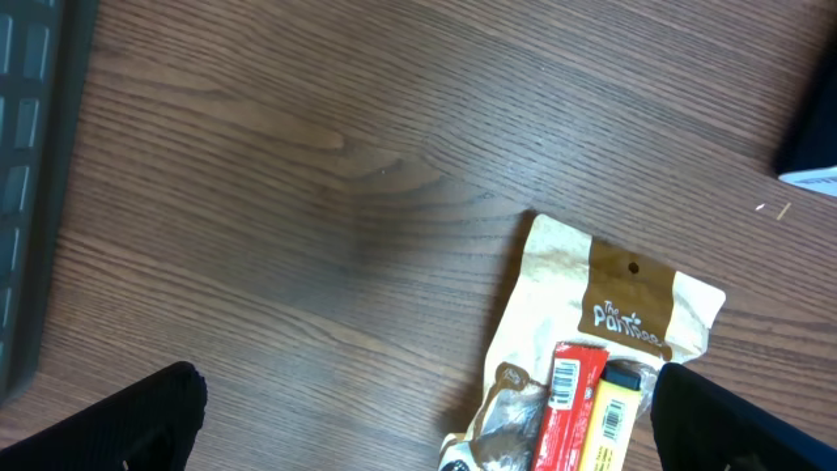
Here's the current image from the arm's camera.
Operator: Right or left: which way to slide the gripper toward the bag located at (x=590, y=342)?
Robot: right
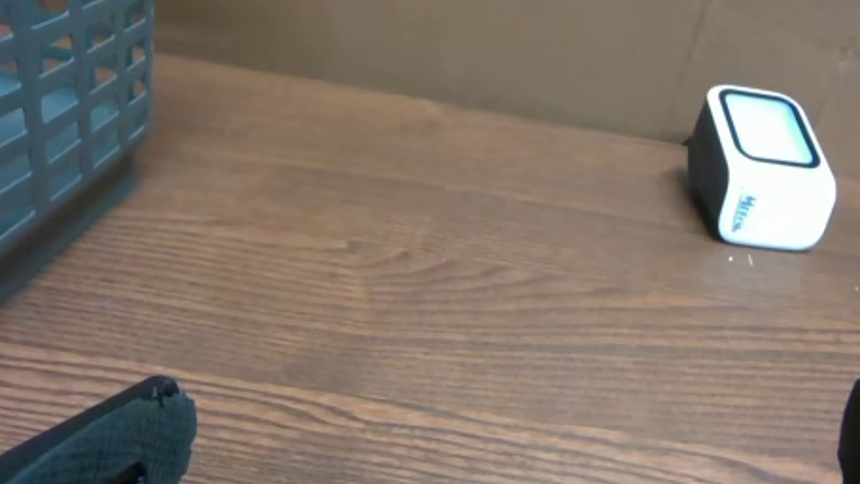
Operator: Right or left: which way to slide the gripper toward the scanner?
Robot: right
